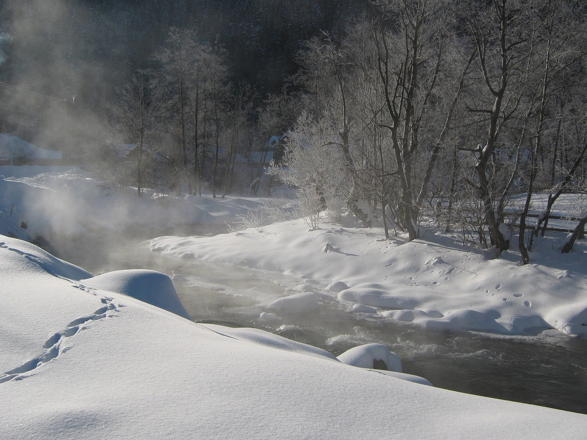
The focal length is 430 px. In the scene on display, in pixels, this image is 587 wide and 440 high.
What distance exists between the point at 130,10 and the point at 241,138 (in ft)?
123

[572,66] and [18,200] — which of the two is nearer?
[572,66]

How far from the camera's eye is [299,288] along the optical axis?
33.4 feet

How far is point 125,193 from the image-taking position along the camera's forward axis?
21.7m

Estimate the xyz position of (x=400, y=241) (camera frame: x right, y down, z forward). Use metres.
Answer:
(2.81, 0.56, 11.36)

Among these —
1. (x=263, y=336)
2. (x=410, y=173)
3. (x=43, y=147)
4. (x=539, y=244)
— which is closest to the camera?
(x=263, y=336)

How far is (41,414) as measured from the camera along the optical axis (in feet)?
6.75

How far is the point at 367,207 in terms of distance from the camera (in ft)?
44.6

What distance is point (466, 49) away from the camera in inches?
516

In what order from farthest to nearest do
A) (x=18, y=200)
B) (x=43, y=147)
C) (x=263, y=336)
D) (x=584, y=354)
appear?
1. (x=43, y=147)
2. (x=18, y=200)
3. (x=584, y=354)
4. (x=263, y=336)

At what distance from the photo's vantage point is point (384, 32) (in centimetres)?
1381

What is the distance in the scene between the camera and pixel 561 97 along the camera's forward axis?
1220 centimetres

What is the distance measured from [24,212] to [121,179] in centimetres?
661

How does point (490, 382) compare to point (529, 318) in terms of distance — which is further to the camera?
point (529, 318)

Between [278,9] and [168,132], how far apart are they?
3830cm

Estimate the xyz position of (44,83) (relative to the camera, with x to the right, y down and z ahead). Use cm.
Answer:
(-2616, -1440, 4556)

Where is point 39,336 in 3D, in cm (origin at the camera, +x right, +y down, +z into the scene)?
(-175, 80, 299)

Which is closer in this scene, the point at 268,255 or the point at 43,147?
the point at 268,255

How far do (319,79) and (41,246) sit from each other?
18467mm

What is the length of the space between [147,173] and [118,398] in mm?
23983

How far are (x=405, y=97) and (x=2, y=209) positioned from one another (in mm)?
14366

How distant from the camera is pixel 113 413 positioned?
7.04ft

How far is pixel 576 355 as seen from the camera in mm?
6691
